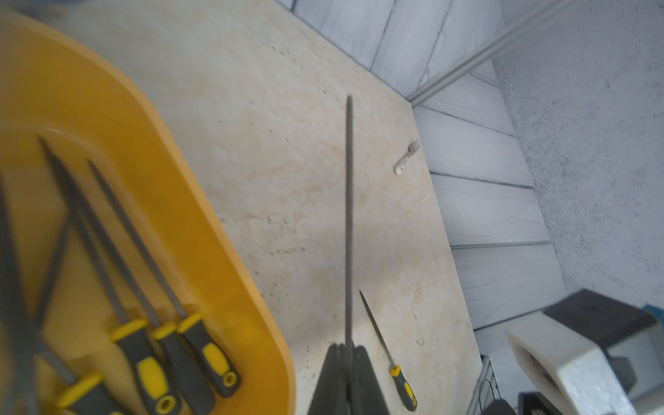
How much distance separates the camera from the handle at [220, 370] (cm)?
16.0 centimetres
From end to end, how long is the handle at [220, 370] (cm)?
6.0 centimetres
